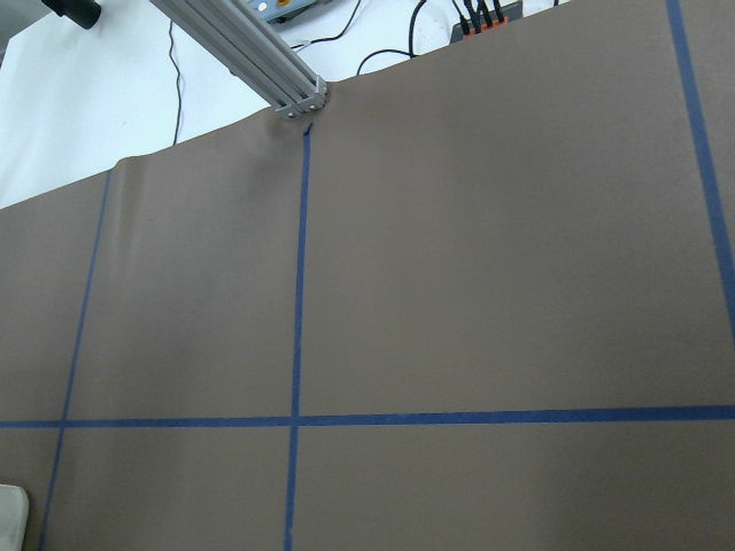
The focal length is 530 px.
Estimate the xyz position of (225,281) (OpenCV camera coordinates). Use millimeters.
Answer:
(-177, 10, 655)

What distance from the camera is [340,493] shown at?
498 mm

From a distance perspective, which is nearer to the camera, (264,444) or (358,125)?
(264,444)

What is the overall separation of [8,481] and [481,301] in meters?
0.734

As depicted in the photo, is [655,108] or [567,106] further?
[567,106]

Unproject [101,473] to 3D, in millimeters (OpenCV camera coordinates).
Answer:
(-336, 252, 667)

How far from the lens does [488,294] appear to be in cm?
48.2

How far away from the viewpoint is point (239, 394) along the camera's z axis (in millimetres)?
593

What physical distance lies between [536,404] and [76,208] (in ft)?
2.611

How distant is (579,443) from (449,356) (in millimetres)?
128

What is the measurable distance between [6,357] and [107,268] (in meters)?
0.256

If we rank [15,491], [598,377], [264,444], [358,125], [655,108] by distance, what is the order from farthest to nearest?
[15,491] → [358,125] → [264,444] → [655,108] → [598,377]

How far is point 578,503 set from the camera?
39.9 centimetres

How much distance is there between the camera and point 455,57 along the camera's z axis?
57.8 centimetres

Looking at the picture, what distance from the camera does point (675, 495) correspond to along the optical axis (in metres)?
0.371

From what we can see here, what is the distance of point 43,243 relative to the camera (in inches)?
35.54

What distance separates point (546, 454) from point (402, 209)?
0.271m

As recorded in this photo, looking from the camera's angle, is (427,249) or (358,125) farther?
(358,125)

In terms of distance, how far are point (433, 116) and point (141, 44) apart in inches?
34.10

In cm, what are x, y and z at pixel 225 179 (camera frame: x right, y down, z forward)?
(-19.2, -12.6, 71.1)

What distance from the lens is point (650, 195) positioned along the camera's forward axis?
0.437 metres

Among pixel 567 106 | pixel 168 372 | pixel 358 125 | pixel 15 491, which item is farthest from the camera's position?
pixel 15 491

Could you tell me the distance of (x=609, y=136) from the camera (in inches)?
18.45
